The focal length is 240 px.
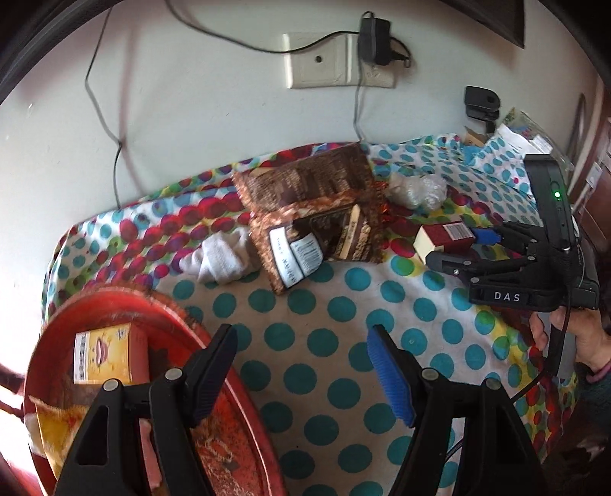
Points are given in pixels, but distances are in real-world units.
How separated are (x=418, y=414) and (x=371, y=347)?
0.05 metres

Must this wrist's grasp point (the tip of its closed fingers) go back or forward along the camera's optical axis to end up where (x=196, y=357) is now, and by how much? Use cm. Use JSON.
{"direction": "back", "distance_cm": 4.8}

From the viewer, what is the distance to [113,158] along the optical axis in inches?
8.86

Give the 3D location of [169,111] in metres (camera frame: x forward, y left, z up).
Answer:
(0.219, 0.170, 0.196)

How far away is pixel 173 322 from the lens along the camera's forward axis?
0.17 m

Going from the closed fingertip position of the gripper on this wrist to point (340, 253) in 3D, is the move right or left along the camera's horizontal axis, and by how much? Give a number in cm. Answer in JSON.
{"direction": "right", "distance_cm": 3.3}

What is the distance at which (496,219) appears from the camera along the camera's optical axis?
0.26 meters

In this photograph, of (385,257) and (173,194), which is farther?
(173,194)

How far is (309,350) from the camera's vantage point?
6.89 inches

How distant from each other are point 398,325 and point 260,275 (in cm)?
13.3

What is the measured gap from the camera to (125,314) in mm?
190

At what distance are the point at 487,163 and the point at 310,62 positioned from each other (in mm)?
360

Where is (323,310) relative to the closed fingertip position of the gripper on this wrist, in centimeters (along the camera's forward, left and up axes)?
(6.5, -1.9, -0.6)

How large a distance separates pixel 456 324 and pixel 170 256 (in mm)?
306

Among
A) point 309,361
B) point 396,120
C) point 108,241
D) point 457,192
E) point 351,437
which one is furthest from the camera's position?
point 396,120

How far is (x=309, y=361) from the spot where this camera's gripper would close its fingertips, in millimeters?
57

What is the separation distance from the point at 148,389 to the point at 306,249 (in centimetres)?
14.0

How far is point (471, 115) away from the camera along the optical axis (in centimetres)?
32.0

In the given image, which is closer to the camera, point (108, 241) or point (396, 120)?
point (108, 241)

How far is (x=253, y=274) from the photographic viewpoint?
22.0cm

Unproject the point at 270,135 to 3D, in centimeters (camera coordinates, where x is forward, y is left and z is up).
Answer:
(30.2, 4.5, 18.5)

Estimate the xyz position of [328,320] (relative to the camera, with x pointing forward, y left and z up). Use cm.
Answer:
(19.0, -2.3, -4.8)

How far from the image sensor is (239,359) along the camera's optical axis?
171 mm

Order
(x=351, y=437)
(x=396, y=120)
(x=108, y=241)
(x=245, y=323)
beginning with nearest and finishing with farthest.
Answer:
(x=351, y=437)
(x=245, y=323)
(x=108, y=241)
(x=396, y=120)

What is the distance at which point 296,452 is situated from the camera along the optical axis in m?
0.13

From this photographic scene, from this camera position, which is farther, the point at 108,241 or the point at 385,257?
the point at 108,241

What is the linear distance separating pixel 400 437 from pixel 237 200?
0.29 m
